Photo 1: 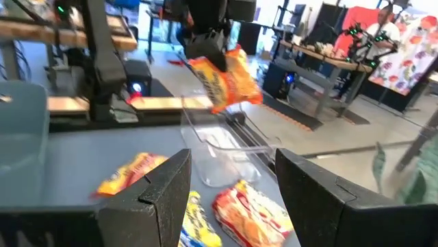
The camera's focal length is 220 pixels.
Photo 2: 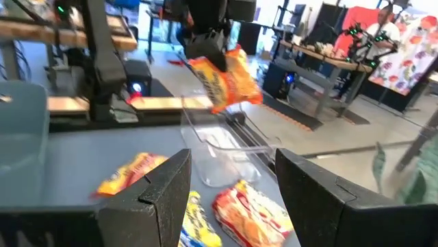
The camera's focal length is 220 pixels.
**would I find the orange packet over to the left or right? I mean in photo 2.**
left

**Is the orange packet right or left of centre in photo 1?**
left

